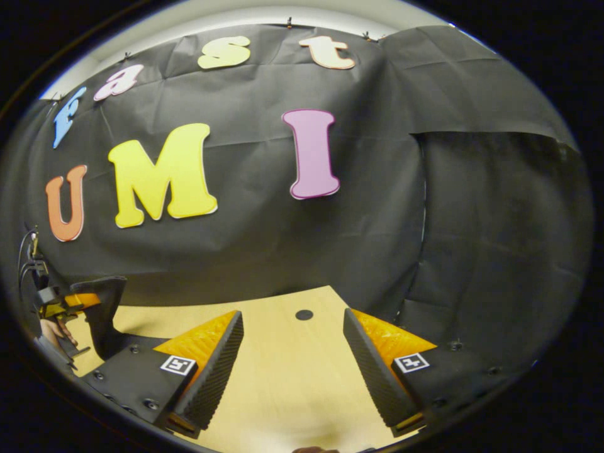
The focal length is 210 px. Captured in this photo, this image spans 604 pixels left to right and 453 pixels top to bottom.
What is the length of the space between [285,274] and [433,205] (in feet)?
2.192

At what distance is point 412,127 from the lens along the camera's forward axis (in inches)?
25.38

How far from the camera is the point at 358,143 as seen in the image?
2.105 ft

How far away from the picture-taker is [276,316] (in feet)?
1.965

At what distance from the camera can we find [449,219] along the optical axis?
64.3 cm

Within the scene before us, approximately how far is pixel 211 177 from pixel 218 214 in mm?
136

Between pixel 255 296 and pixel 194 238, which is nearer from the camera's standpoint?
pixel 194 238

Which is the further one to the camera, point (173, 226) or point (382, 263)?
point (382, 263)

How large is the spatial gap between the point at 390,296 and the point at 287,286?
20.18 inches

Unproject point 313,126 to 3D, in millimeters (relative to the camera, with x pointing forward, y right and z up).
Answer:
(570, 39, 361)

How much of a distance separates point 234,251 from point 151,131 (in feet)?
1.839

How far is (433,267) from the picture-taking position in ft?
2.396

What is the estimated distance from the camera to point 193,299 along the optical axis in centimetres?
63.5

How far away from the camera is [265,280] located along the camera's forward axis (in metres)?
0.702

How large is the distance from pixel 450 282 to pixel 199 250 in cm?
97.5

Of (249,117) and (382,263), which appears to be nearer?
(249,117)

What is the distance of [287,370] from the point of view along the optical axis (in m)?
0.361

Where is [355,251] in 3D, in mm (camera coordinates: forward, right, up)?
(762, 210, -111)

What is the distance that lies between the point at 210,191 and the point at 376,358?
24.45 inches

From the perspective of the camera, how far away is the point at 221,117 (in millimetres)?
531

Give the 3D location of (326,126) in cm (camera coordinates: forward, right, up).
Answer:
(58.2, 8.2, 36.7)
